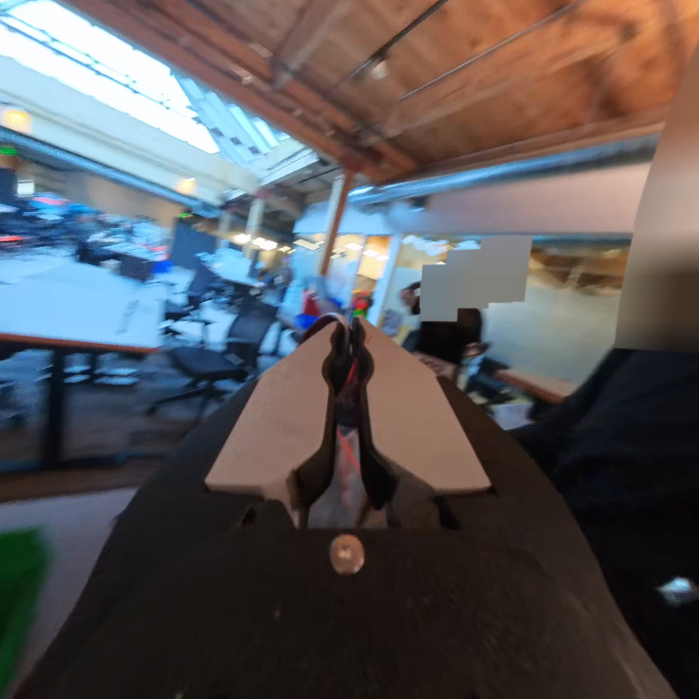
how far behind the point at (111, 467), depth-wise, is the point at (529, 64)?
(A) 3.6 feet
(B) 2.0 feet
(C) 6.7 feet
(D) 12.1 feet

(B) 2.0 feet

how far behind the point at (531, 161), depth-wise, is the point at (470, 216)?
(A) 5.0 feet
(B) 2.9 feet
(C) 1.7 feet

(A) 5.0 feet

how far behind the point at (272, 39), depth-wise, is the point at (323, 135)?
(A) 2.8 feet
(B) 1.3 feet

(A) 2.8 feet

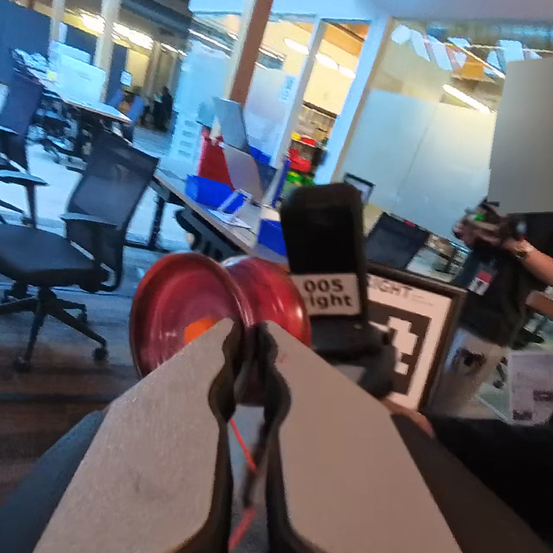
how far behind the point at (95, 449), depth-wise, is the point at (247, 46)?
(A) 14.0 feet
(B) 20.3 feet
(C) 9.6 feet
(D) 29.5 feet

(A) 14.0 feet

